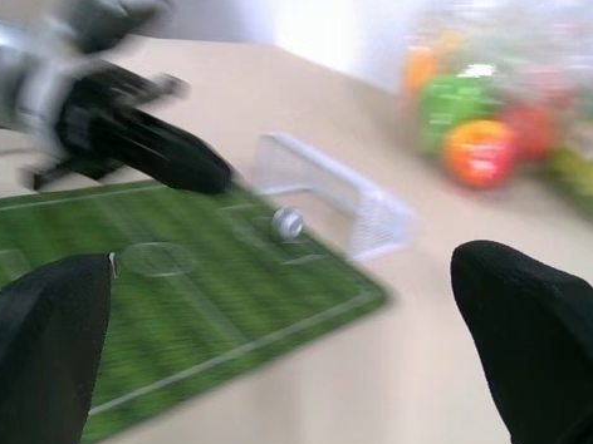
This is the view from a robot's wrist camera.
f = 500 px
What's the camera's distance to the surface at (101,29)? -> about 26.8 centimetres
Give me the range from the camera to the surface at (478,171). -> about 50.6 centimetres
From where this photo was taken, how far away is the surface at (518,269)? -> about 8.3 centimetres
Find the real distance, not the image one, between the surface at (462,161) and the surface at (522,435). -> about 46.3 centimetres
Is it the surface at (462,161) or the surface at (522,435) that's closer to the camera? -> the surface at (522,435)
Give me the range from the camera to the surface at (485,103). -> about 53.0 centimetres
